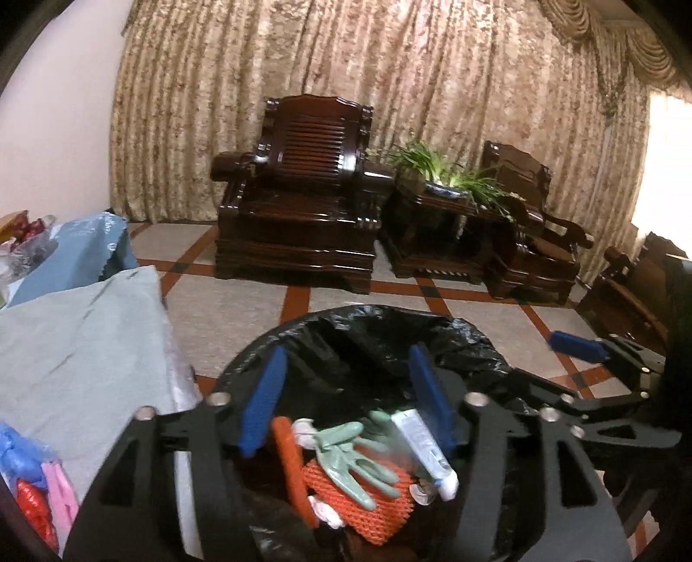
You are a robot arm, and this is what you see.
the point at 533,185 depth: 172.4 centimetres.
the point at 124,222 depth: 70.3 centimetres.
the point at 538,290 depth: 150.4 centimetres.
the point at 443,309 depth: 131.3 centimetres.
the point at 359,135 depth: 149.6 centimetres.
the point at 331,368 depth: 32.7 centimetres.
